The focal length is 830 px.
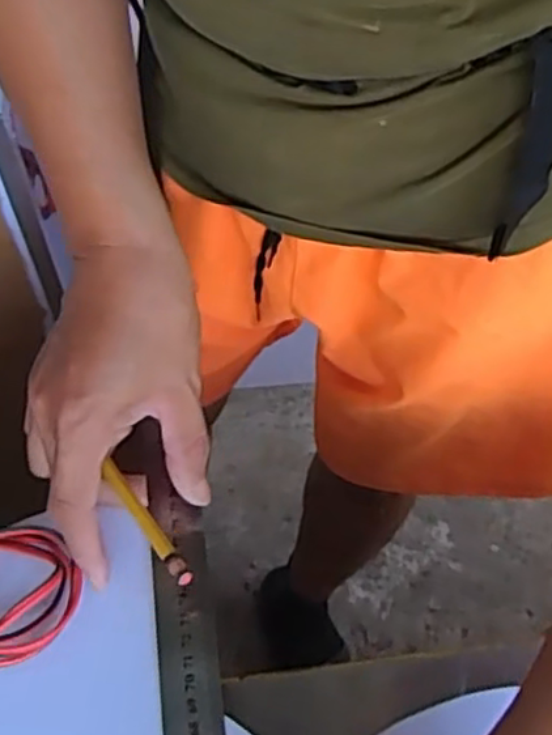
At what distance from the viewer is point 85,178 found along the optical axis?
381 millimetres

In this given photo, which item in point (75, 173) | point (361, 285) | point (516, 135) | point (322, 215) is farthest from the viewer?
point (361, 285)

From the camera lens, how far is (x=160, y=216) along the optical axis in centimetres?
39.3

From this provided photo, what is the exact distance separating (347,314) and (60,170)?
9.33 inches

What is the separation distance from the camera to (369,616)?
1191mm

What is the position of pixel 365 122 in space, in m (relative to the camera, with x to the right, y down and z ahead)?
(0.047, -0.130, 0.444)

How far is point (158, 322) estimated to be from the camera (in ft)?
1.273

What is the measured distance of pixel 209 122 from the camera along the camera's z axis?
1.565 feet

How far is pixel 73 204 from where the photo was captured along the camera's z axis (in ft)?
1.282

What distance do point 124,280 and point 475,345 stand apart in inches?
9.95

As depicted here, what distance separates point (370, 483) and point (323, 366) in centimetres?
11.6

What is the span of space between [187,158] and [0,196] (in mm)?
271

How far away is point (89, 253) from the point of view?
1.280ft

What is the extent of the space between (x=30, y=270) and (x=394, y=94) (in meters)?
0.464

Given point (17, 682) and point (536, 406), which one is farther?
point (536, 406)

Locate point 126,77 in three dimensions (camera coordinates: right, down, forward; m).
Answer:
(-0.072, -0.139, 0.393)

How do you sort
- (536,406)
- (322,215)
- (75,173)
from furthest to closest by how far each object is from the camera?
(536,406) → (322,215) → (75,173)

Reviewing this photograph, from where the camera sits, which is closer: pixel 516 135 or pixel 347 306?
pixel 516 135

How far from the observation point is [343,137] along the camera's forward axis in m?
0.453

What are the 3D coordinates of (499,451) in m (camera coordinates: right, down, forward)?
(0.173, 0.065, 0.665)

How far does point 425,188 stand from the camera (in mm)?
458

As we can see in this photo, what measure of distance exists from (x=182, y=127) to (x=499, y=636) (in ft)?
3.059

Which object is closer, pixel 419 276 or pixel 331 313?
pixel 419 276
